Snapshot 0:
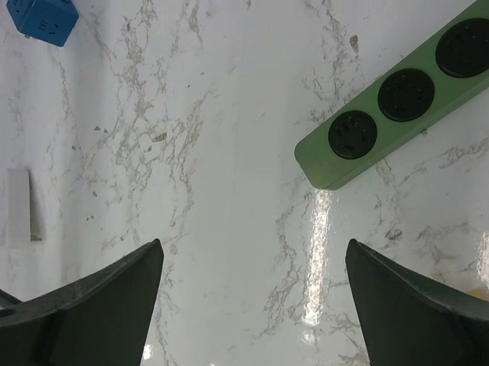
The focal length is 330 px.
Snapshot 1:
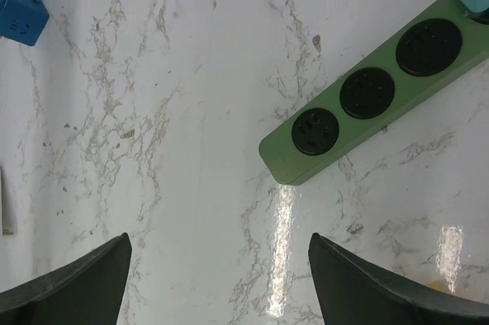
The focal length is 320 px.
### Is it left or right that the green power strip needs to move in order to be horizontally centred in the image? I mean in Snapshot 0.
left

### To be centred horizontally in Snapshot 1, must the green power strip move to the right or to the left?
left

